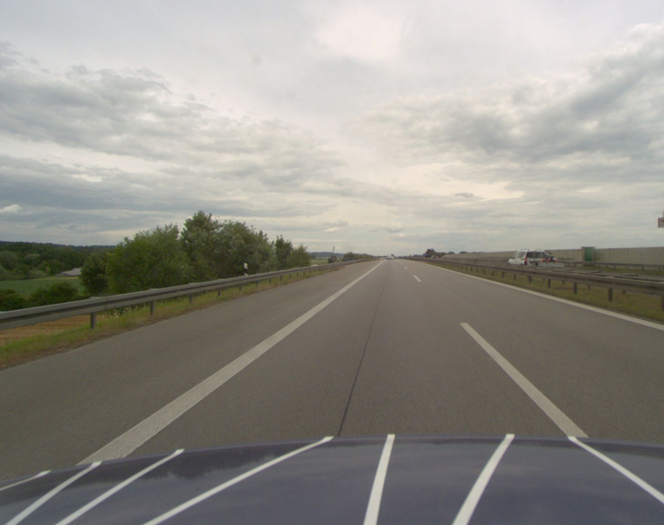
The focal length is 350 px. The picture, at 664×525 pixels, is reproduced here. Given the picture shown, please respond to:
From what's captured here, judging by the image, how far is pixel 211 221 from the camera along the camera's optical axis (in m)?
28.4

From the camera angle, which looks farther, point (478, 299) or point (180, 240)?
point (180, 240)

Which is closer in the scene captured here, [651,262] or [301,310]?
[301,310]

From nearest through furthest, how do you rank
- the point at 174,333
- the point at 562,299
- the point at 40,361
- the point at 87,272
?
the point at 40,361
the point at 174,333
the point at 562,299
the point at 87,272

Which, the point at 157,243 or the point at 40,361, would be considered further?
the point at 157,243

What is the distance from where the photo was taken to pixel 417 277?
23704mm

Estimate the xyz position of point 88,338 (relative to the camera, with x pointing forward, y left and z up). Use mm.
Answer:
(8091, 4764, -1529)

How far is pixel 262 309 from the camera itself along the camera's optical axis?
1175 cm

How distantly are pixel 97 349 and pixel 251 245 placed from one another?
17.8 m

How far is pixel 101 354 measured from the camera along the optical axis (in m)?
7.24

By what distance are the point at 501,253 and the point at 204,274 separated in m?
61.5

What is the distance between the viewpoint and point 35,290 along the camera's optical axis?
249ft

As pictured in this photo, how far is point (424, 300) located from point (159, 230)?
22063mm

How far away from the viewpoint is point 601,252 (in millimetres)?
35029

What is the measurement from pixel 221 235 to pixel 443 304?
1888 cm

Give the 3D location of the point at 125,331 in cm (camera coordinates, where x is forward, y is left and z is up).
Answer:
(888, 449, -155)

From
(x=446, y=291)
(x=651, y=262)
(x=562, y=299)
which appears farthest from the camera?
(x=651, y=262)

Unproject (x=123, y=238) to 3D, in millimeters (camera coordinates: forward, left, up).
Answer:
(20119, 10310, 1237)

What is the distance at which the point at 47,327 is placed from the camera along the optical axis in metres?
7.58

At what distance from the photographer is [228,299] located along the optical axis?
47.5ft

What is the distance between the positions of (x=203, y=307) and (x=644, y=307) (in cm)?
1308

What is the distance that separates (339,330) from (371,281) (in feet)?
43.3

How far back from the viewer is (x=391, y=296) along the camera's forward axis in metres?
13.4
